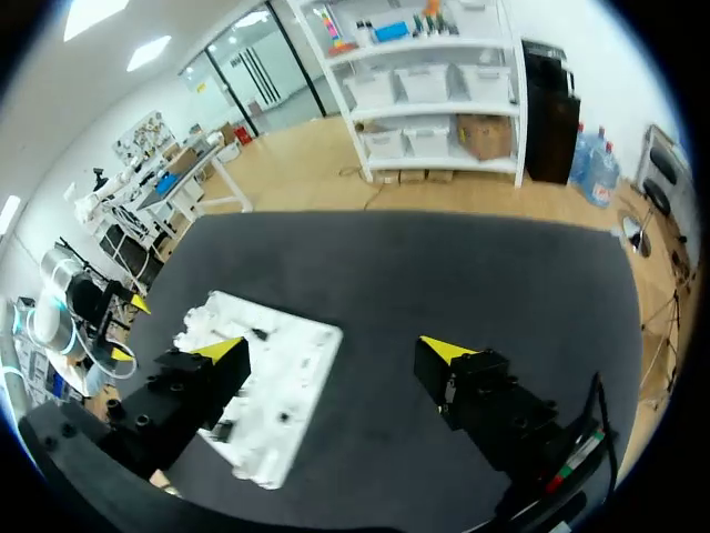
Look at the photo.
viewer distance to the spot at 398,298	298 mm.
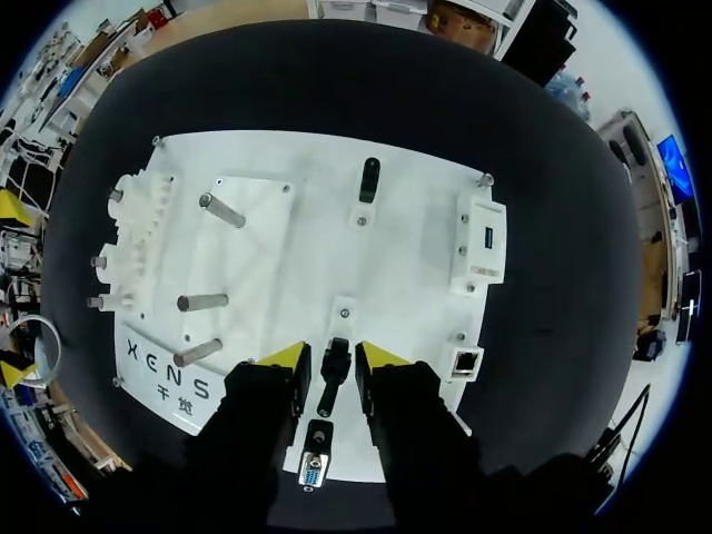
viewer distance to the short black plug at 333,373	90 mm.
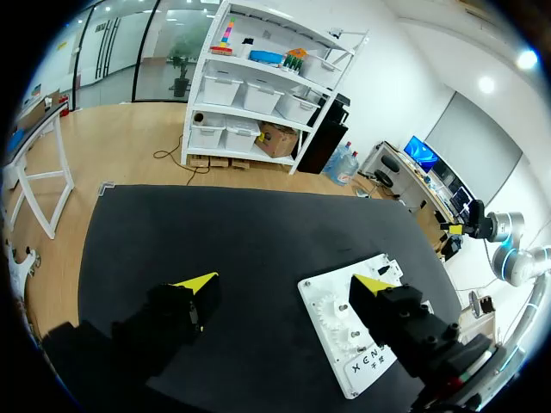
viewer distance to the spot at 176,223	265 mm.
